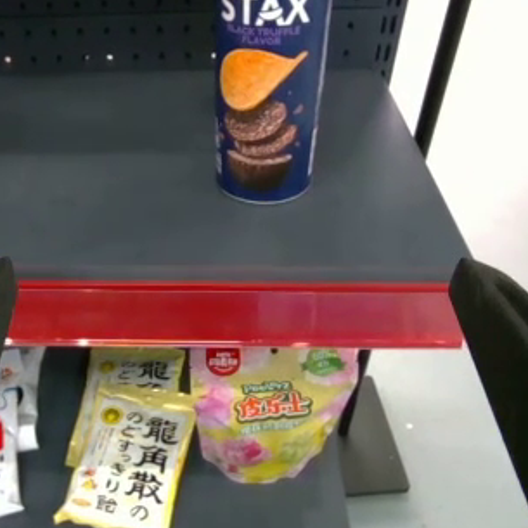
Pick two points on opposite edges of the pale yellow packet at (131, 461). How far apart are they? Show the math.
Real span ≈ 12.3 cm
Opposite edges: (84, 450), (180, 473)
Apparent span = √((180 - 84)² + (473 - 450)²) = 99 px
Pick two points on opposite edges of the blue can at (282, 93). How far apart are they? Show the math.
Real span ≈ 6.2 cm
Opposite edges: (216, 92), (318, 95)
Apparent span = √((318 - 216)² + (95 - 92)²) = 102 px
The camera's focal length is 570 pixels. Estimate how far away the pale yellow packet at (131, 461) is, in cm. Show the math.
Depth = focal length × real span / apparent span = 570 × 12.3 / 99 = 70.8 cm
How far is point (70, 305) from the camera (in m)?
0.336
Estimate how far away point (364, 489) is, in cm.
124.4
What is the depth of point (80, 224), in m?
0.372
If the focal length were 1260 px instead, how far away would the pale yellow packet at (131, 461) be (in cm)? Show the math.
Depth = focal length × real span / apparent span = 1260 × 12.3 / 99 = 156.5 cm
